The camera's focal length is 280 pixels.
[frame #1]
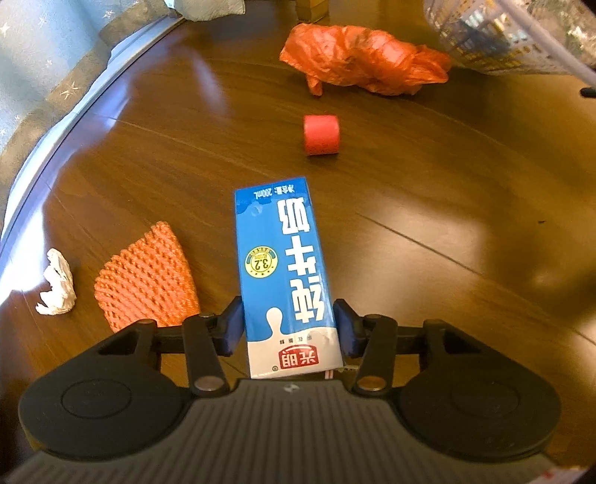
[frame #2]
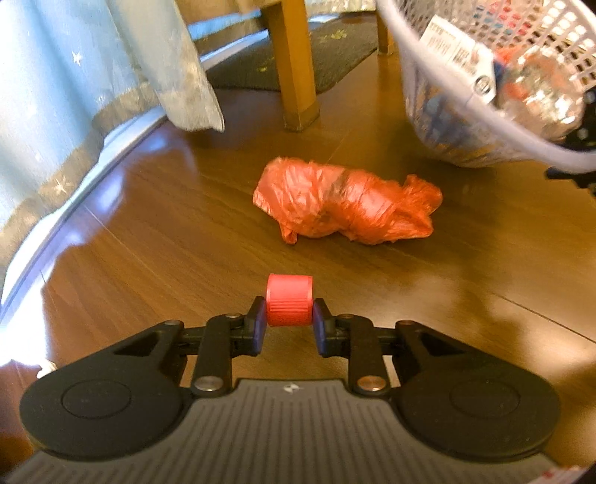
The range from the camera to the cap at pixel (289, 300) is 14.1 centimetres.
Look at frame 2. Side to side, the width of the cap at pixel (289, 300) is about 2.5 centimetres.
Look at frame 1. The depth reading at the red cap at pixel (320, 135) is 20.2 centimetres.
